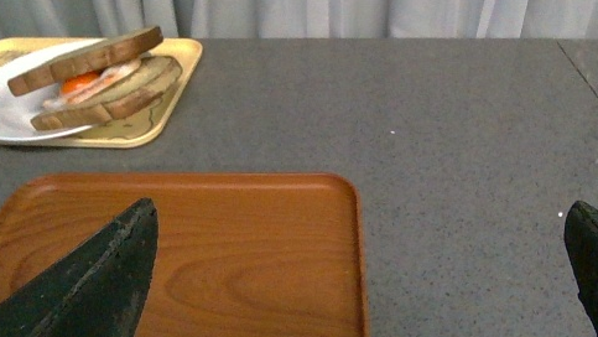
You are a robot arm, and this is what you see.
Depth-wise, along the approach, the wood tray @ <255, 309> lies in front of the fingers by 0.152 m.
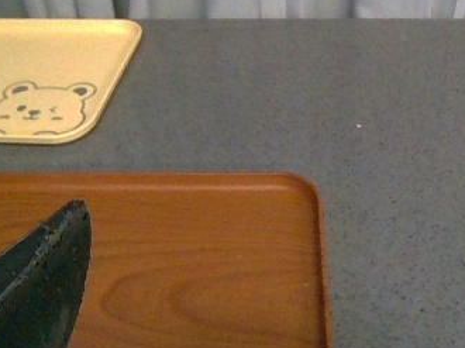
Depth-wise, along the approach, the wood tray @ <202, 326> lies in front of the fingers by 0.151 m.
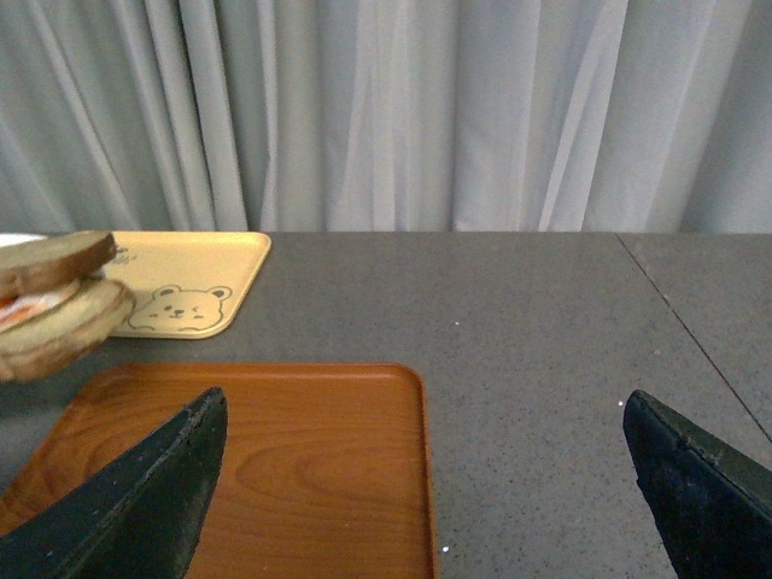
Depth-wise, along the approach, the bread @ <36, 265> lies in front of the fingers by 0.228 m.
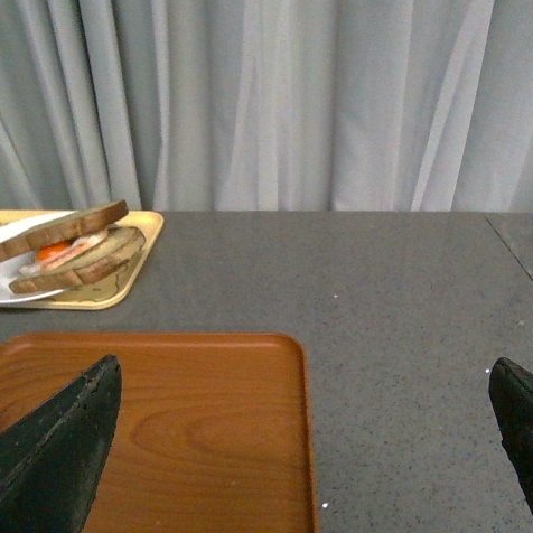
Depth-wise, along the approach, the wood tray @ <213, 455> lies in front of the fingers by 0.152 m.
